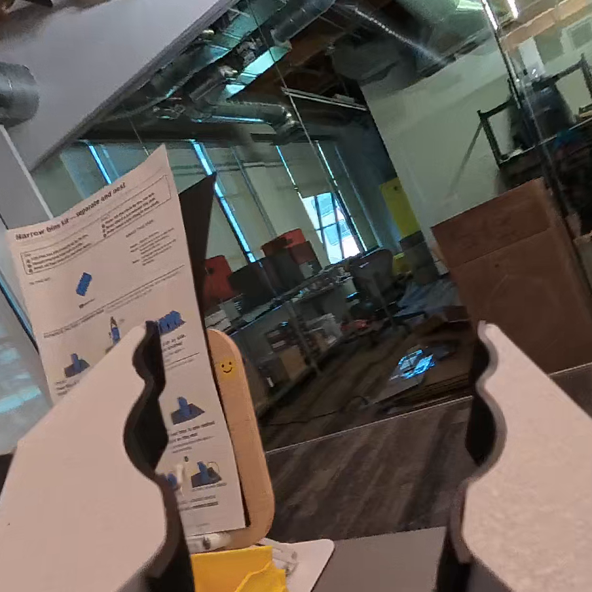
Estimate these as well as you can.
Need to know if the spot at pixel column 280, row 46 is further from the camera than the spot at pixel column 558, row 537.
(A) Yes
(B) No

A

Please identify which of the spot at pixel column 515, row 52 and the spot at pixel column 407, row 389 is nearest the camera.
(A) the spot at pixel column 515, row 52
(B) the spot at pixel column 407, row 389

B

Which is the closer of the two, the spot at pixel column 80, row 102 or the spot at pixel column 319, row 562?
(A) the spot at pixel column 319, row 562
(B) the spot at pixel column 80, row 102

A

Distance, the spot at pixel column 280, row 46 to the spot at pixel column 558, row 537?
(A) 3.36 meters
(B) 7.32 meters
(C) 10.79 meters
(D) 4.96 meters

D

